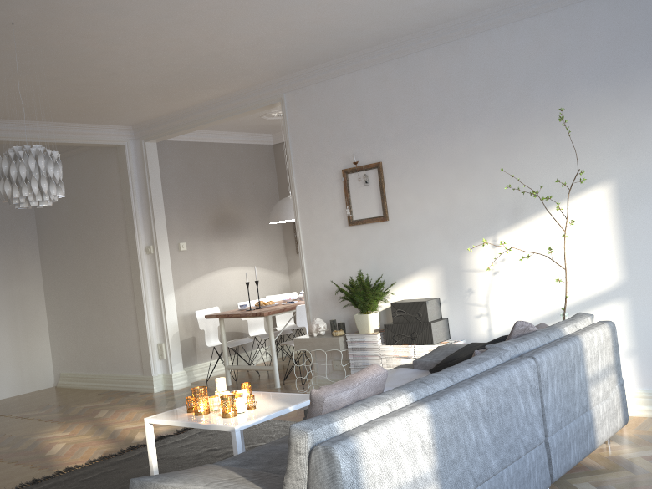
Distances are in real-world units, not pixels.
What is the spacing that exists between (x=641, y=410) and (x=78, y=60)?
4.38 metres

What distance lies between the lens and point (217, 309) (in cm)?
815

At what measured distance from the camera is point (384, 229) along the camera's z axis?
5.89 metres

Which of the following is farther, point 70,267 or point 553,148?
point 70,267

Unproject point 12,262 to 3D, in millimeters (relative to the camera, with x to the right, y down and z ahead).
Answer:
(-3717, 218, 8706)

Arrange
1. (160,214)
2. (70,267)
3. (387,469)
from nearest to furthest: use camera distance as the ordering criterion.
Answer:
1. (387,469)
2. (160,214)
3. (70,267)

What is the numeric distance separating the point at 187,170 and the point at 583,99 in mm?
4774

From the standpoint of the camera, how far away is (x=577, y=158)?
4.56 metres

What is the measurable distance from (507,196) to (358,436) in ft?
10.5

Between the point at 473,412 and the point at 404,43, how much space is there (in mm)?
3416

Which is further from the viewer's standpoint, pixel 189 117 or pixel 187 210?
pixel 187 210

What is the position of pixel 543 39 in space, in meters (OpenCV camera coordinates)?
(1.45, -1.36, 4.96)

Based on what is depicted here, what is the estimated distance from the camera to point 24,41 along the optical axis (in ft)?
14.9

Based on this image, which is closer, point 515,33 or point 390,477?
point 390,477

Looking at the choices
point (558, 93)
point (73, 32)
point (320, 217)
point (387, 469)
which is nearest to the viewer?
point (387, 469)

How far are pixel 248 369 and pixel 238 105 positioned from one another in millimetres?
2583

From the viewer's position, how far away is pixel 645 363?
4706 millimetres

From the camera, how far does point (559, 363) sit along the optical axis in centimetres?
361

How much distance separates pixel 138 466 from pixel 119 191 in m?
3.71

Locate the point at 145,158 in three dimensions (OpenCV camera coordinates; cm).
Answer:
(-190, -90, 774)

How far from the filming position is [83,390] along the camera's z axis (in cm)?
839

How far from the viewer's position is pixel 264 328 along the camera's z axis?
9.05 metres

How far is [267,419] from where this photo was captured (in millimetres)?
3699
